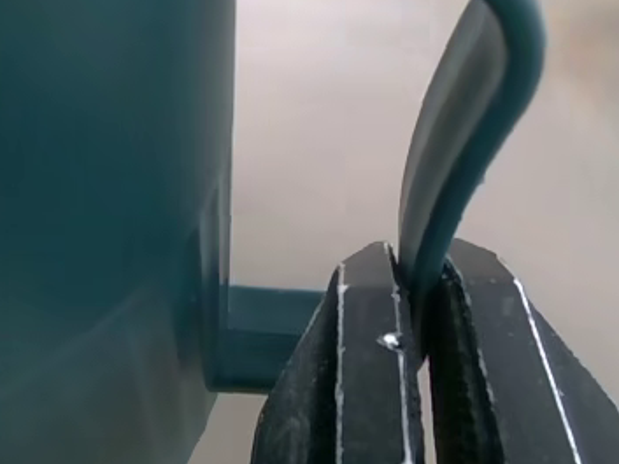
- The point at 537,338 is how far from the camera (centimetres)?
= 7.0
- How far are the point at 549,380 and the point at 369,382 from each other (centimetres)?
= 1.7
- What's the distance from my viewpoint to the point at 404,240 (centimetres)?
= 8.1
- Along the viewing direction, how far away is the point at 549,380 (centimetres)?
= 6.6
- Estimate how far from the lens the point at 369,382 is. I need it in centimetres.
= 6.5
- need distance the point at 537,338 to the point at 521,9
I need it in centimetres.
= 3.3
